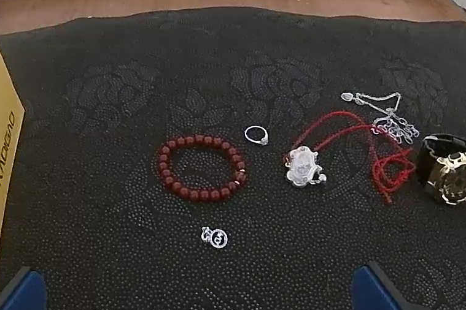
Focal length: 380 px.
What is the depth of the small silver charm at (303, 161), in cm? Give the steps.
True size: about 3.0 cm
Opposite edges: (301, 146), (307, 184)
Size in the image = sqrt((307 - 301)^2 + (184 - 146)^2) = 38 px
Distance from the camera = focal length * true size / size in the image = 380 * 3.0 / 38 = 30.0 cm
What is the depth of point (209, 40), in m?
0.402
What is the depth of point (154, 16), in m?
0.440
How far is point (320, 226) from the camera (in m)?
0.264
